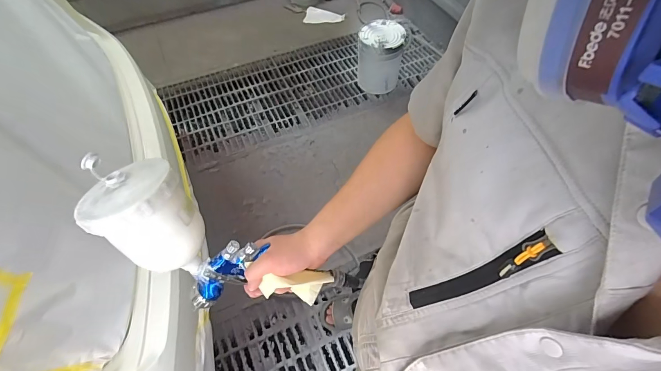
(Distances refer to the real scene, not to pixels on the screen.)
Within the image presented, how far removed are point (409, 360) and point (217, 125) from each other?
6.094 feet

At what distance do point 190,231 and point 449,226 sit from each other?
11.07 inches

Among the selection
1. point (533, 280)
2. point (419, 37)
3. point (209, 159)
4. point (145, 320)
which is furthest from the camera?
point (419, 37)

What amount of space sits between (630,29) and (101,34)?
57.32 inches

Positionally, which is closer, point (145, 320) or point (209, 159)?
point (145, 320)

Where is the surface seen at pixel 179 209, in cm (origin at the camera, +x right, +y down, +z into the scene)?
(-16.6, 2.7, 35.3)

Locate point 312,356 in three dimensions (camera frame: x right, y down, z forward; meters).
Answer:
(-0.070, 0.671, 1.261)

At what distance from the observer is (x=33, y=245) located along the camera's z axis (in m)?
0.543

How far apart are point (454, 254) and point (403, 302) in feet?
0.201

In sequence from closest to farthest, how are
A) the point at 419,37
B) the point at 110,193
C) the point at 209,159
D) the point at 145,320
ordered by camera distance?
the point at 110,193, the point at 145,320, the point at 209,159, the point at 419,37

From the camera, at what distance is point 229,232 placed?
4.788 feet

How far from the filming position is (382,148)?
0.444 m

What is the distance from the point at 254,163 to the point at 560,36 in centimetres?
170.4

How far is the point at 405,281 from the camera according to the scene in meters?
0.292

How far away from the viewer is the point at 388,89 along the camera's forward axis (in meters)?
2.014

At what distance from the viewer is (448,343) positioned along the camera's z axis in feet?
0.850

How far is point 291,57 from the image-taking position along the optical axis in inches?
86.84

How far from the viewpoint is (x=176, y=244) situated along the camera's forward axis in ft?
1.195

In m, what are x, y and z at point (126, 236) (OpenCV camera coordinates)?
(-0.211, 0.053, 0.333)

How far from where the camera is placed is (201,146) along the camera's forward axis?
180.2cm

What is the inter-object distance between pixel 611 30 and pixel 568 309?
0.175 metres

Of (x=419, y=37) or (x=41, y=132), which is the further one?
(x=419, y=37)
